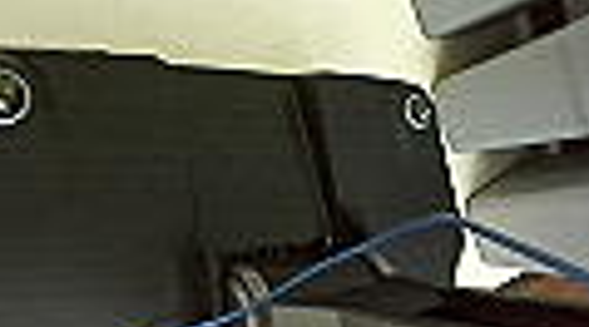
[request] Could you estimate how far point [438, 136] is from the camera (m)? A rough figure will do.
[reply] 0.71 meters
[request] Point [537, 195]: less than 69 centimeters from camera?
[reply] no
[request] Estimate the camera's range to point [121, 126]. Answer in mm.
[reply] 462 millimeters
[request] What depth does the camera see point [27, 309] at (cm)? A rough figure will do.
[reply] 39 centimeters
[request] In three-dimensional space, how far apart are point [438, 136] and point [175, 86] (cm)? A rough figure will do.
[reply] 42 centimeters
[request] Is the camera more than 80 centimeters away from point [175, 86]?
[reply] no
